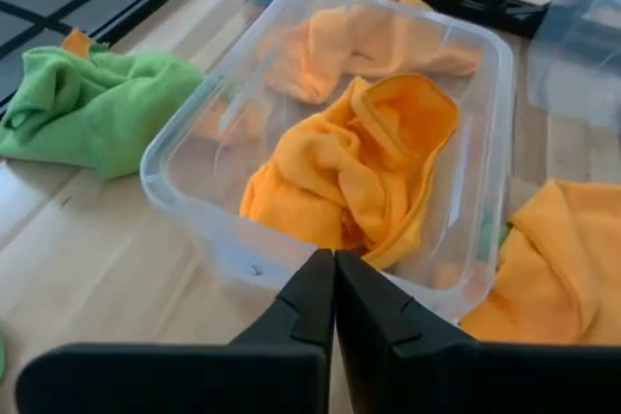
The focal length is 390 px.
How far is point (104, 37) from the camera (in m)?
0.470
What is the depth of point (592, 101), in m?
0.482
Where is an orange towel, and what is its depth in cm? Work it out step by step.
Pixel: (365, 163)
Edge pixels: (289, 130), (431, 184)
Span in the image = √((431 − 289)² + (184 − 130)²) = 152 px
Physical span ≈ 12.3 cm
Depth = focal length × physical span ÷ span in the image = 390 × 12.3 ÷ 152 = 31.6 cm
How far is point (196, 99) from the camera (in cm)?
23.7
